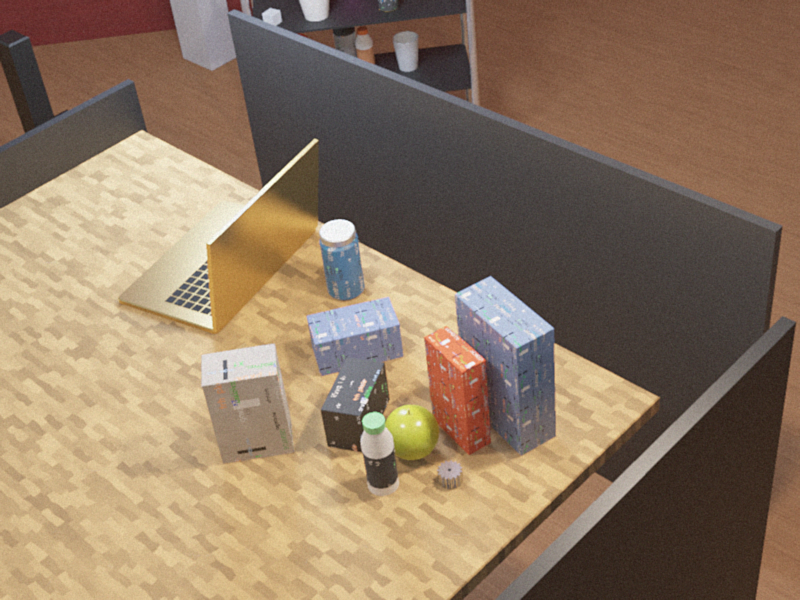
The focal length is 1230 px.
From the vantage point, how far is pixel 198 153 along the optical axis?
3702 mm

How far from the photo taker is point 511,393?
5.633 feet

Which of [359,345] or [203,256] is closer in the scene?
[359,345]

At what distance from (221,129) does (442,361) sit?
224.4 cm

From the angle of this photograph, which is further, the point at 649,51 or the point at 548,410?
the point at 649,51

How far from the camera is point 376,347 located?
6.358 ft

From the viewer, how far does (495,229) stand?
2387 mm

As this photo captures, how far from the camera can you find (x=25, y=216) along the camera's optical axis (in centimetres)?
237.6

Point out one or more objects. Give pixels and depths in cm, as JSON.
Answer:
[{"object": "gear", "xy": [450, 475], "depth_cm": 173.3}]

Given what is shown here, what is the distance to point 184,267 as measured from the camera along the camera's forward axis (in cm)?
218.2

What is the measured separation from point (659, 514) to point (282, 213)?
887mm

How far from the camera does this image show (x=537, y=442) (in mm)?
1782

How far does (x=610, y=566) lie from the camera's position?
144.7 cm

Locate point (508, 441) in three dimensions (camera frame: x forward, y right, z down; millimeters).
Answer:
(1796, 158, 206)

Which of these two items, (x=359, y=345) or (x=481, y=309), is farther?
(x=359, y=345)

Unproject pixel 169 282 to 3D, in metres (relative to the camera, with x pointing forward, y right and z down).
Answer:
(2.153, -0.403, -0.031)

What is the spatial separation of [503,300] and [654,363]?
2.108 ft

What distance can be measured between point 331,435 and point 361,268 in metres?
0.36
